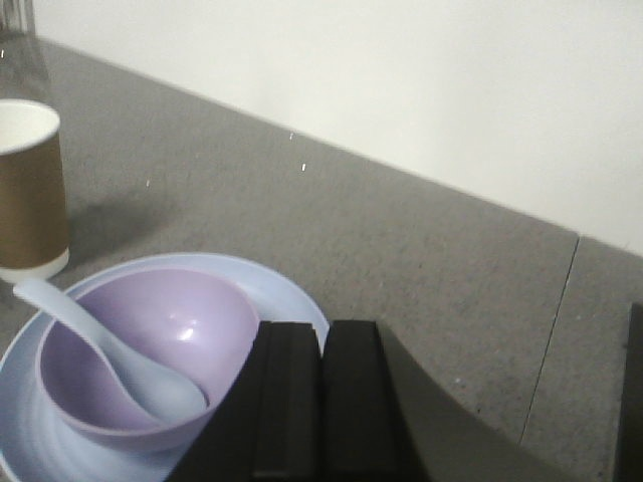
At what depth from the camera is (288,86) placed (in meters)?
0.722

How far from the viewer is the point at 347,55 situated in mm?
652

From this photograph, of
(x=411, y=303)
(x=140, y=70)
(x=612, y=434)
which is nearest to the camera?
(x=612, y=434)

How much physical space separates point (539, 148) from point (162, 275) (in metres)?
0.440

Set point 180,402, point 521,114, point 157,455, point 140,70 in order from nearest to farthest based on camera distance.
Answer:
1. point 157,455
2. point 180,402
3. point 521,114
4. point 140,70

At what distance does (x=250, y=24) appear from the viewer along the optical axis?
2.323 ft

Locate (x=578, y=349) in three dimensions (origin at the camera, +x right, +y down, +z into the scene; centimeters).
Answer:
(22.4, 11.0, 43.9)

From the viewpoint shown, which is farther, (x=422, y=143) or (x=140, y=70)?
(x=140, y=70)

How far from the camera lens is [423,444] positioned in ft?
0.236

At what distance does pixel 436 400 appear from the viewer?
8.5cm

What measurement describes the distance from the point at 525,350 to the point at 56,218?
415 millimetres

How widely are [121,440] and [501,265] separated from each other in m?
0.400

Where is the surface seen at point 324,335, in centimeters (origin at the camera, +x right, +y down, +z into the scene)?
(0.2, 8.5, 38.0)

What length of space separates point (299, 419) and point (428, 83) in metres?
0.583

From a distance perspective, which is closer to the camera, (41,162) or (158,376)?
(158,376)

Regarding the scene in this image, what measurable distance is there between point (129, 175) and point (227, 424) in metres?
0.564

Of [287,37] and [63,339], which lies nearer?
[63,339]

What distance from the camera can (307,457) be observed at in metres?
0.074

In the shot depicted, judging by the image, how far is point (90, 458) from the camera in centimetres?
31.0

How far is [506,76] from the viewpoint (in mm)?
563

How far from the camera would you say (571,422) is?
37.7 centimetres

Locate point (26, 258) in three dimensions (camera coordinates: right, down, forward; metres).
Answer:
(-0.247, 0.029, 0.421)

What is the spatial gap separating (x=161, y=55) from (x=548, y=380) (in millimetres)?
734
